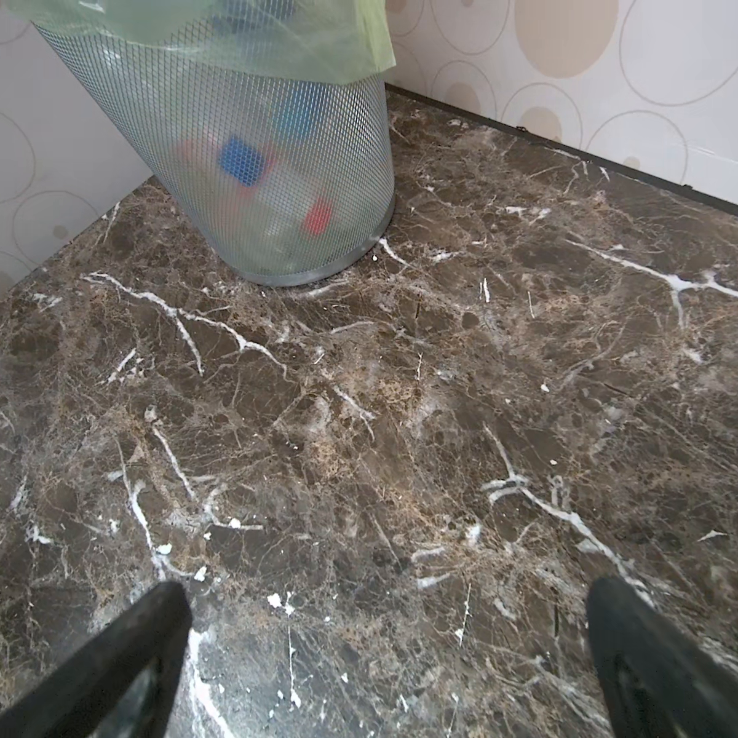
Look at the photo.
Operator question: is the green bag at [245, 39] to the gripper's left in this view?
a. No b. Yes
b. Yes
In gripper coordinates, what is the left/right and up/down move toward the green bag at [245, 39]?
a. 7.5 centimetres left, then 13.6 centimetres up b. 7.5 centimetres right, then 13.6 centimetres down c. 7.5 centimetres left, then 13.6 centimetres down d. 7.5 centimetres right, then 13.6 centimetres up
a. 7.5 centimetres left, then 13.6 centimetres up
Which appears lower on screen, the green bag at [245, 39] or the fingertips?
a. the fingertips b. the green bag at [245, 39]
a. the fingertips
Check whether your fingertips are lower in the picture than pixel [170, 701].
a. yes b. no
b. no
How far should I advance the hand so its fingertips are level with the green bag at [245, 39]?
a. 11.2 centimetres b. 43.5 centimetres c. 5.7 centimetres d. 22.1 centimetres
d. 22.1 centimetres
